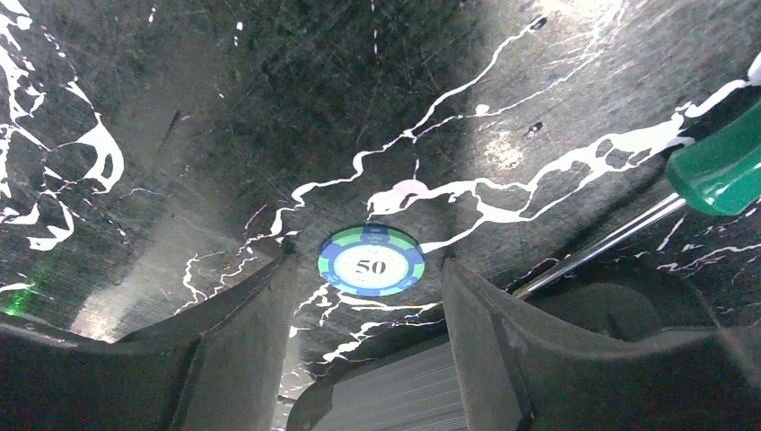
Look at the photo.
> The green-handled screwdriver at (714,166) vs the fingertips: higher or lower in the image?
Higher.
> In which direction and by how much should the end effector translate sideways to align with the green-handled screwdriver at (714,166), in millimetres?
Right by 86 millimetres.
